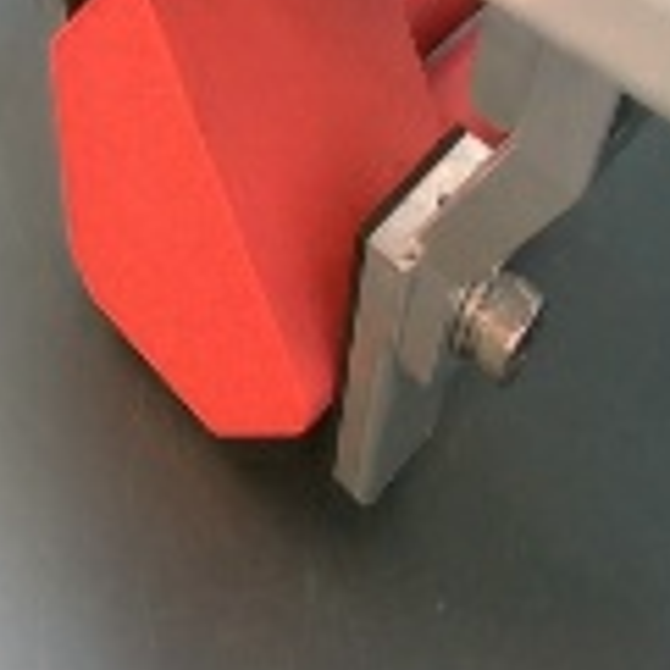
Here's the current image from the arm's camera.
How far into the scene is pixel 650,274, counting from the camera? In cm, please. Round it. 18 centimeters.
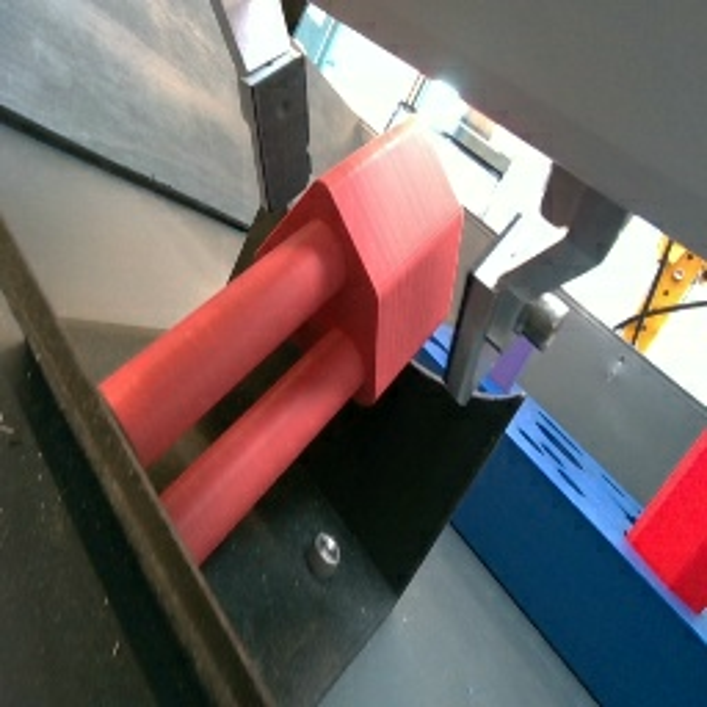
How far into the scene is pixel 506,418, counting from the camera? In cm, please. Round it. 14 centimeters.
